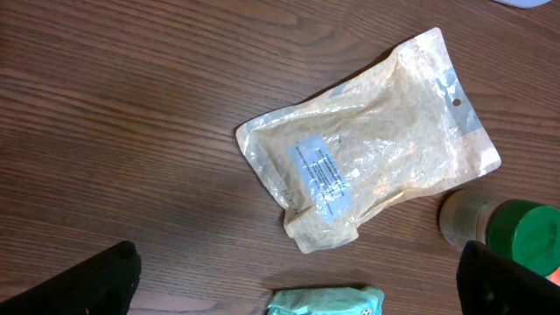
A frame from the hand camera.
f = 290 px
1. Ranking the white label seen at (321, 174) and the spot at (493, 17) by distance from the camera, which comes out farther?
The spot at (493, 17) is deeper.
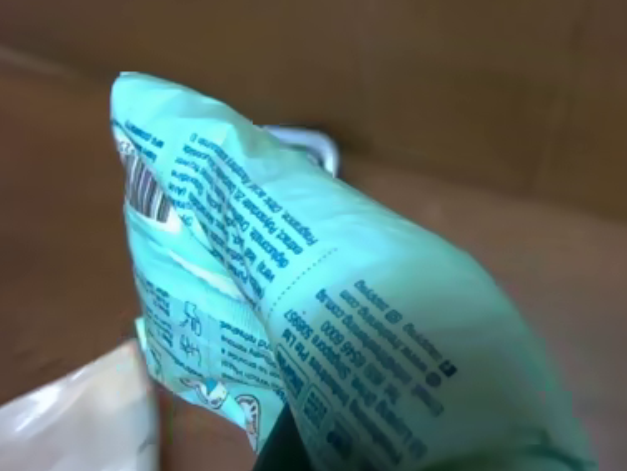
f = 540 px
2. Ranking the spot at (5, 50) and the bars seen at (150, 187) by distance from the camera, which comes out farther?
The spot at (5, 50) is deeper.
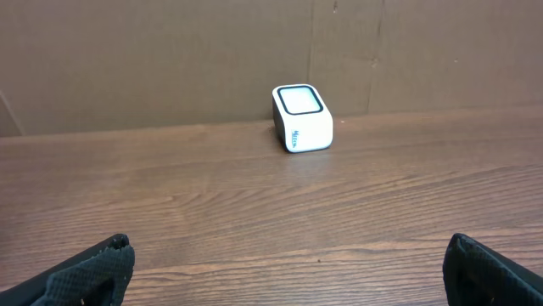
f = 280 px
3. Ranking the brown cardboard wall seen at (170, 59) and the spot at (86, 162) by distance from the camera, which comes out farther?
The brown cardboard wall seen at (170, 59) is deeper.
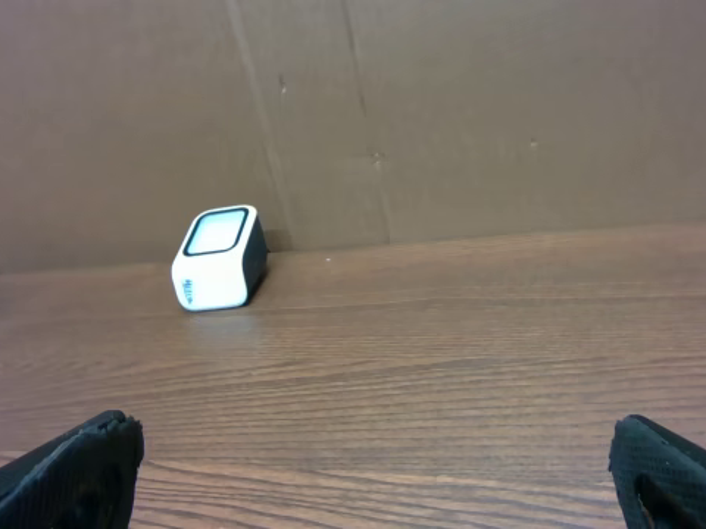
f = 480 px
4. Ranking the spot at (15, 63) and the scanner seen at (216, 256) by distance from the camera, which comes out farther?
The spot at (15, 63) is deeper.
